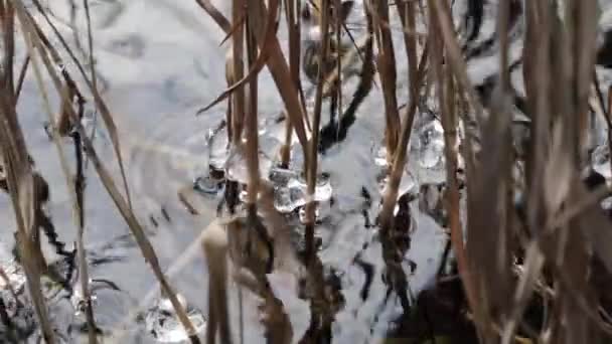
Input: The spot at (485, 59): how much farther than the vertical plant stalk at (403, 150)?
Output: Around 186 mm deeper.
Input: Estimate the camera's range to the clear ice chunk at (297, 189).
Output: The clear ice chunk at (297, 189) sits about 1030 mm away.
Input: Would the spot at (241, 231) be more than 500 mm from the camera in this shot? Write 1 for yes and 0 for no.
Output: 1
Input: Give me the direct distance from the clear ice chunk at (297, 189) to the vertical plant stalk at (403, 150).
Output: The distance is about 102 mm.
